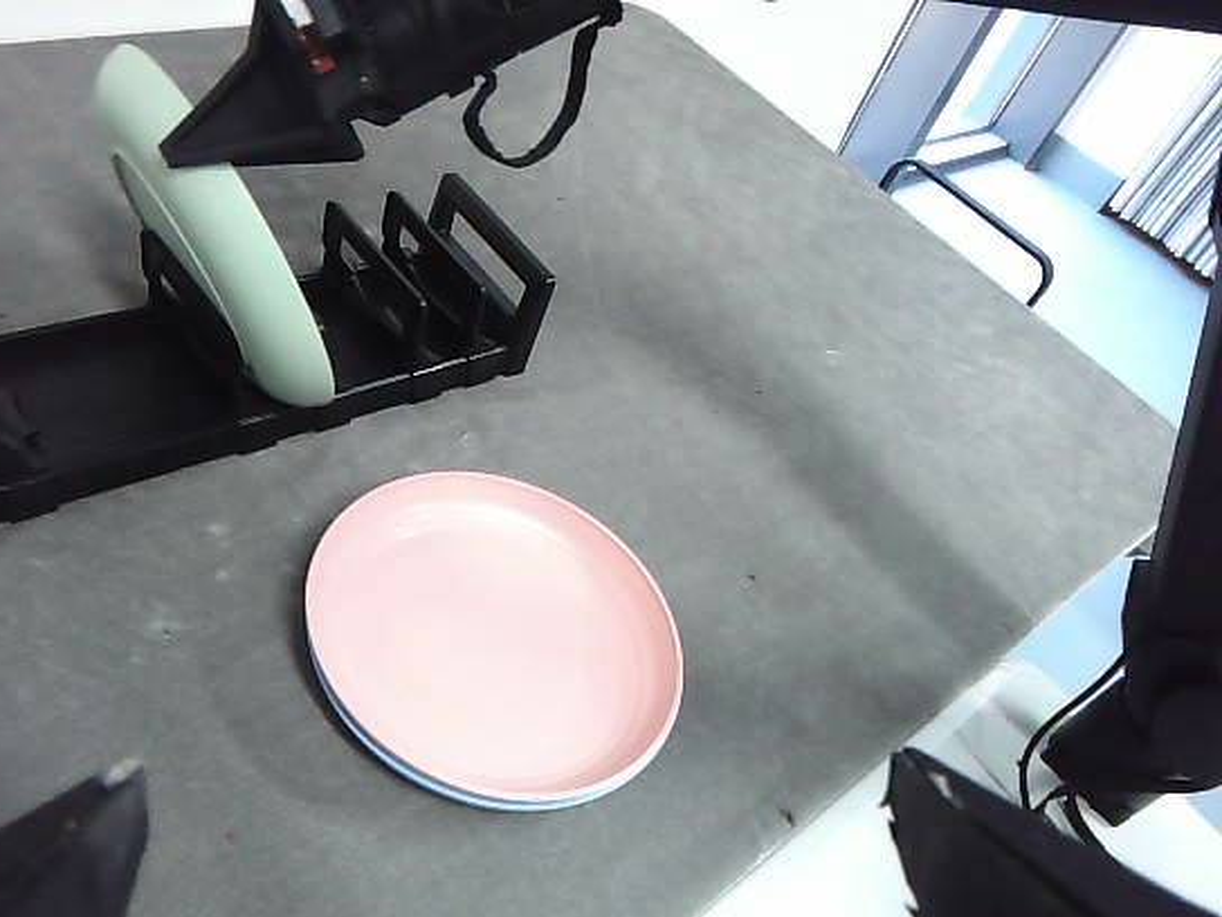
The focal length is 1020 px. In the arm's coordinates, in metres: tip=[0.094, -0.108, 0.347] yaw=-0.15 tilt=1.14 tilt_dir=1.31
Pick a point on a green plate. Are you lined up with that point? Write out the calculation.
Green plate: pixel (212, 225)
Going straight down, the gripper lands: below the image
Error right in the image ≈ -0.104 m
Error up in the image ≈ 0.355 m
Image right, in the arm's axes = (cos(yaw), sin(yaw)) = (cos(-0.15), sin(-0.15)) = (0.989, -0.149)
Image up, in the arm's axes = (-sin(yaw), cos(yaw)) = (0.149, 0.989)
Move = error right × image right + error up × image up = -0.104 × (0.989, -0.149) + 0.355 × (0.149, 0.989) = (-0.050, 0.367) m
New position = tip + move = (0.094, -0.108) + (-0.050, 0.367) = (0.044, 0.259) m
Distance to move = √((-0.050)² + 0.367²) = 0.370 m
Lined up (within 0.02 m)? 0.370 ≥ 0.02, so no
